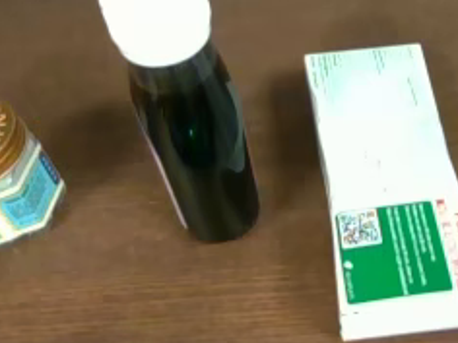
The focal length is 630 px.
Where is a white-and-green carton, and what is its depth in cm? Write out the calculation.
Pixel: (416, 281)
Edges: (329, 198), (456, 181)
Size in pixels = √((456 - 329)² + (198 - 181)²) = 128 px
True size ≈ 4.5 cm
Distance from the camera = focal length × true size / size in pixels = 630 × 4.5 / 128 = 22.1 cm
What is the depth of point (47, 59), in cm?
33.1
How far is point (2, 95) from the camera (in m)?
0.317
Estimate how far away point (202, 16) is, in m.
0.179
